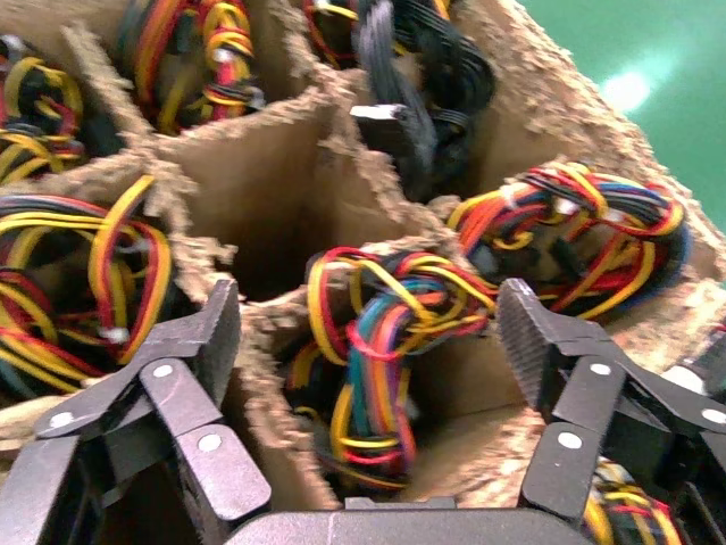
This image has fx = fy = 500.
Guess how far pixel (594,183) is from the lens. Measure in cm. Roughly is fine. Estimated at 19 centimetres.
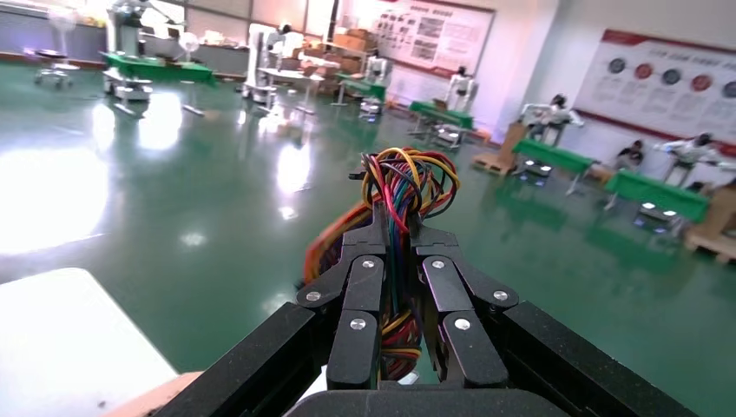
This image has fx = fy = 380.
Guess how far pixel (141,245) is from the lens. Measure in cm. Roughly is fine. Estimated at 224 centimetres.
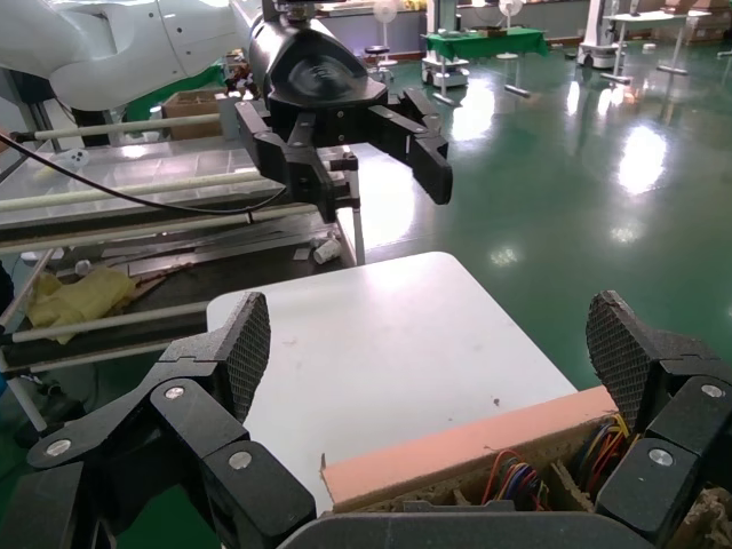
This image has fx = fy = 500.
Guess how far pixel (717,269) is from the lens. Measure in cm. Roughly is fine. Estimated at 228 centimetres.
